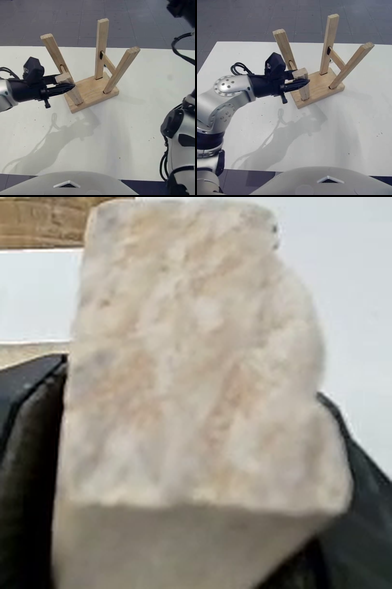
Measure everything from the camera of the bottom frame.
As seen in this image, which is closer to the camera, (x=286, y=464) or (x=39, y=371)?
(x=286, y=464)

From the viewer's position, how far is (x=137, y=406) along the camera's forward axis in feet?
0.199

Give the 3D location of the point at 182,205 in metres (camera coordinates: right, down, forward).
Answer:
(-0.002, -0.026, 0.079)

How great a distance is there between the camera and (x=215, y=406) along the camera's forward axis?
6.1 centimetres

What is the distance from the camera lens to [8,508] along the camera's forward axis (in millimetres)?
64

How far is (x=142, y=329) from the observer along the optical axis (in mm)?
66

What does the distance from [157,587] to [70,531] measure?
16 mm

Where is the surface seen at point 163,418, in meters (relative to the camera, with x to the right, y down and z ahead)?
(-0.003, 0.003, 0.060)

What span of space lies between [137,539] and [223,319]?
0.085 feet

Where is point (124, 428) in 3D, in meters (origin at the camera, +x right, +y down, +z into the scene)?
(-0.007, 0.003, 0.059)

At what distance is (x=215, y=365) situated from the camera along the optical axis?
2.49 inches

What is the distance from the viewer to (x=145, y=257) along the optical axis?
7.3cm

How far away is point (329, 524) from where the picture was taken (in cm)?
6.4

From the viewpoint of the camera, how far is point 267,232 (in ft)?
0.248

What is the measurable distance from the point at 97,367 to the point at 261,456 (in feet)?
0.065

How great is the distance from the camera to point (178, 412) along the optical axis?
0.060m

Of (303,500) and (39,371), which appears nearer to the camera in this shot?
(303,500)
